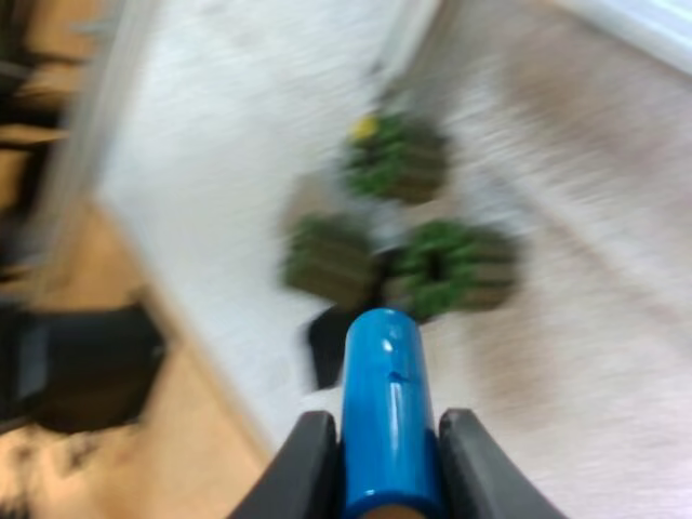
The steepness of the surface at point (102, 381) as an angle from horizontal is 82°.
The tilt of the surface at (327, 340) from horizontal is 6°.
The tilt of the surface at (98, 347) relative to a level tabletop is 86°.
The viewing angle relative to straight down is 47°.
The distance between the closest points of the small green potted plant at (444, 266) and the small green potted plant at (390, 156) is 2.7 centimetres.
